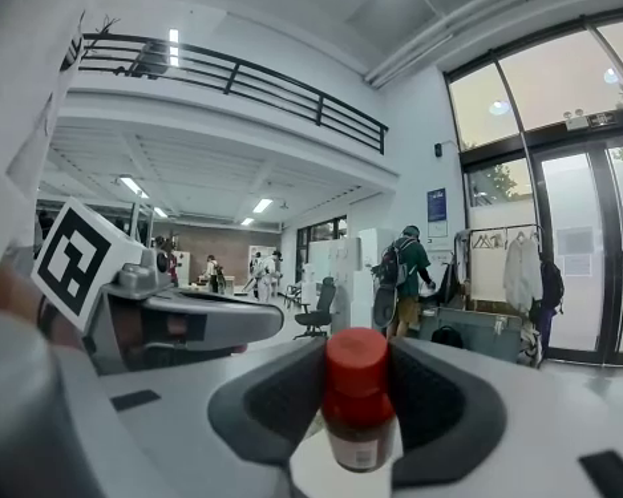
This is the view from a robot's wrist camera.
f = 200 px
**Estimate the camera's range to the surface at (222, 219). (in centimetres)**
Depth: 591.5 cm.

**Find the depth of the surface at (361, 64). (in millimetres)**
It's roughly 2941 mm from the lens.

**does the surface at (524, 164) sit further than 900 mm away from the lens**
Yes.

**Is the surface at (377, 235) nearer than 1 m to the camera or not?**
No.

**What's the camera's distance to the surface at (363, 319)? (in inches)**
Somewhere near 115.1 in.

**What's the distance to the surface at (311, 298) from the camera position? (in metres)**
Roughly 5.030 m.

